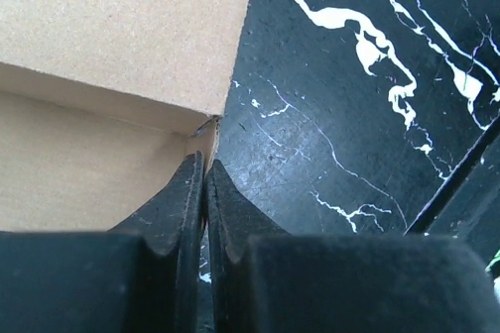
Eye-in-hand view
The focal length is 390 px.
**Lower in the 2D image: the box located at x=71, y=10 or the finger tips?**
The finger tips

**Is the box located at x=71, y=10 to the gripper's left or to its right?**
Left

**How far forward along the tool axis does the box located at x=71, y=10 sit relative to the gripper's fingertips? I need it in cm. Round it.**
Roughly 2 cm

